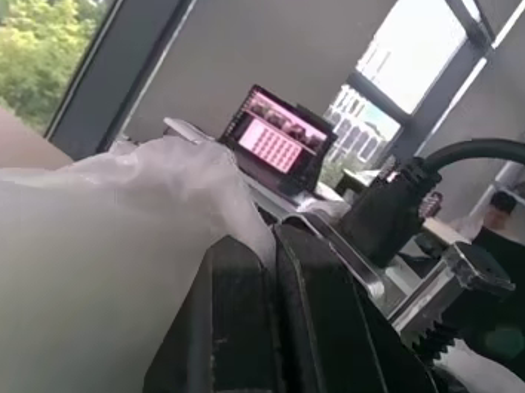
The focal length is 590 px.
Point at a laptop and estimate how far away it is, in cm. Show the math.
Location: (275, 153)
Edges: (233, 117), (321, 167)
Apparent span = √((321 - 233)² + (167 - 117)²) = 101 px
Real span ≈ 21.1 cm
Distance = focal length × real span / apparent span = 590 × 21.1 / 101 = 123.3 cm
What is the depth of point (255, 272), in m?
0.076
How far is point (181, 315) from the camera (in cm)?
7.4
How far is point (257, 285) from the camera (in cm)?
7.3
